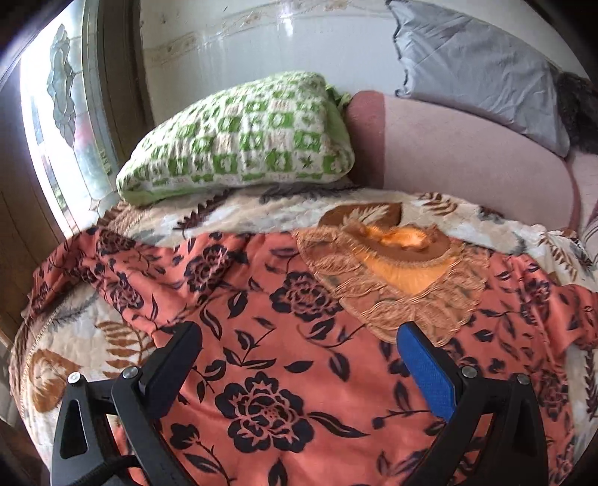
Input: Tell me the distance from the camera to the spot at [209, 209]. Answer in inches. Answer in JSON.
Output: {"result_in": 15.6}
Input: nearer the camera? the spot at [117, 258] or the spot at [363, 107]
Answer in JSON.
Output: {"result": "spot at [117, 258]"}
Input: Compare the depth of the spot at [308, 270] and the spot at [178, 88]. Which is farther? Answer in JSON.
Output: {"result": "spot at [178, 88]"}
